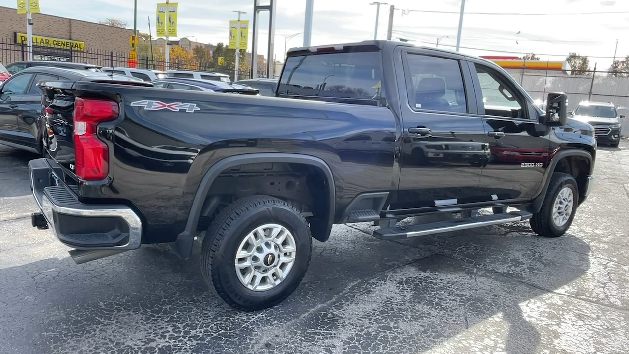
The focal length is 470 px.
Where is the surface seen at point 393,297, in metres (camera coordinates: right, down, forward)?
(0.65, 0.99, 3.88)

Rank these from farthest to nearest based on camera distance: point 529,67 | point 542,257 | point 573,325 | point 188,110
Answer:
point 529,67 → point 542,257 → point 573,325 → point 188,110

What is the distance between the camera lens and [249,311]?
3.49m

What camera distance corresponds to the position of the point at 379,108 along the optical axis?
384 centimetres

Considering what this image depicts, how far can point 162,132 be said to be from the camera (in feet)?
9.54

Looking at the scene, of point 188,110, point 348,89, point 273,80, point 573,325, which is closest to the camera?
point 188,110

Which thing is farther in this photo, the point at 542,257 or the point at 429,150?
the point at 542,257

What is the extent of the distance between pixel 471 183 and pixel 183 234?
2845 mm

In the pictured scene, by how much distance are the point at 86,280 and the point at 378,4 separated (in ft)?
114

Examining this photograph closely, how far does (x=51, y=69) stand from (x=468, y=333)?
7.69m

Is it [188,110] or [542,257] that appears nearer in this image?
[188,110]

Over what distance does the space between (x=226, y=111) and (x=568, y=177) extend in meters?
4.57

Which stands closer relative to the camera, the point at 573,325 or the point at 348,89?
the point at 573,325

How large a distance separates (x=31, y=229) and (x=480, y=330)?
15.0 feet

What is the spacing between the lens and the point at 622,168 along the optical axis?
43.1 ft

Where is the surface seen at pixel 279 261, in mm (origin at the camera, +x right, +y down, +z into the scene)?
(-262, 632, 3498)

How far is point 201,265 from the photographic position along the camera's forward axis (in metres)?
3.37

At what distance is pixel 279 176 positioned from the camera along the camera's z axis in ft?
12.2

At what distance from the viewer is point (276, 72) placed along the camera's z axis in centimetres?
4881

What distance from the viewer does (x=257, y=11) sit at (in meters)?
14.0

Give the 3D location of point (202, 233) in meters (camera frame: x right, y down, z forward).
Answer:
(-0.88, 0.44, 3.68)

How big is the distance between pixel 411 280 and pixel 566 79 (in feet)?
92.3

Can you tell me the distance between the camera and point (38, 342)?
2.95 metres
